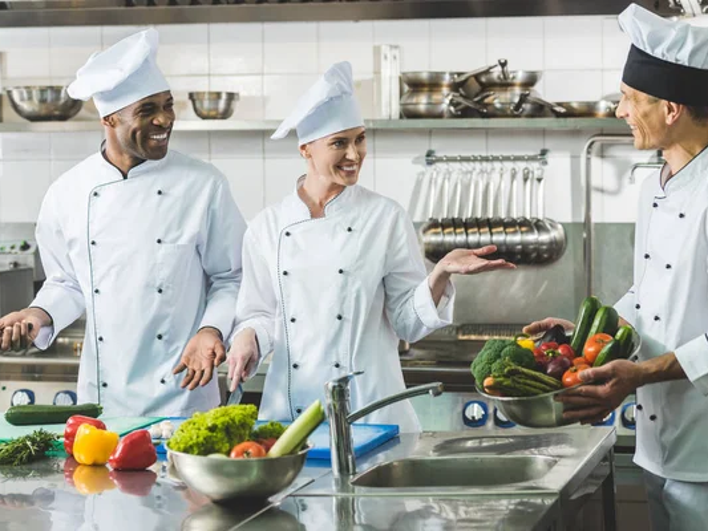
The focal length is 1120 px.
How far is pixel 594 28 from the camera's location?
5101 mm

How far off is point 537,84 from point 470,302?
3.45ft

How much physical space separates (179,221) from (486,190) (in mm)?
1918

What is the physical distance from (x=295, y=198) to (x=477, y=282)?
6.07 ft

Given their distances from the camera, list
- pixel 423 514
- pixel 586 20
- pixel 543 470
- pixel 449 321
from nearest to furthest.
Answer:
1. pixel 423 514
2. pixel 543 470
3. pixel 449 321
4. pixel 586 20

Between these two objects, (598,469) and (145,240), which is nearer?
(598,469)

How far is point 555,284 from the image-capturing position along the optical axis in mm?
5142

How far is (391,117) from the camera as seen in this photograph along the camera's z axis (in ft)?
16.7

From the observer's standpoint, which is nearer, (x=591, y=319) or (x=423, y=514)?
(x=423, y=514)

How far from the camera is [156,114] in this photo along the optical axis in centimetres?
357

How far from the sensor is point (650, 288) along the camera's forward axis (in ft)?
9.48

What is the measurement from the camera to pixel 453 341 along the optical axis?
505cm

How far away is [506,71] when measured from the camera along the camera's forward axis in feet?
15.9

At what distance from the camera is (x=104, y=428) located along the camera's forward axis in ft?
8.92

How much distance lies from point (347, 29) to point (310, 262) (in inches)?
82.4

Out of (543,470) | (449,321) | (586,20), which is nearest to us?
(543,470)

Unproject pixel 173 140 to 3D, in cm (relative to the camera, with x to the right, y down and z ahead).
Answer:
(-87, -60, 540)

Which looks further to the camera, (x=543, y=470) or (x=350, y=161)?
(x=350, y=161)

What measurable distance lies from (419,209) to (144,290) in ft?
6.29

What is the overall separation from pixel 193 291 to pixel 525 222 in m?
1.94

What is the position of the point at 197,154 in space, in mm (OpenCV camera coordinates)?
(-753, -533, 5384)

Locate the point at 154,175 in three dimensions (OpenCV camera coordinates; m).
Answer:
(-0.65, -0.29, 3.69)

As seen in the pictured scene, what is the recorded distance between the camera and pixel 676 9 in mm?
4692
